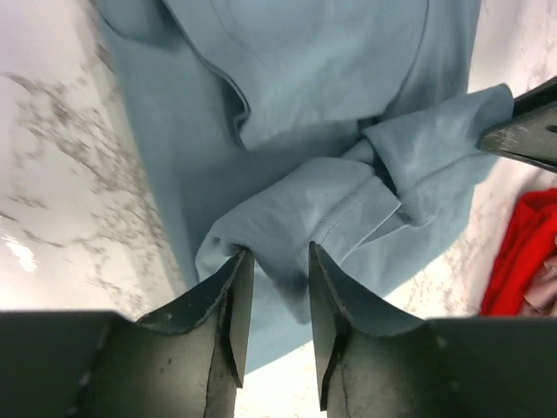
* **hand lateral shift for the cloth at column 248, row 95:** 1.4 cm left
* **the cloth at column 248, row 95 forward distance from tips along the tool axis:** 5.8 cm
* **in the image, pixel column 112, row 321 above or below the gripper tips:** below
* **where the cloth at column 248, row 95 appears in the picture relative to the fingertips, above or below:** above
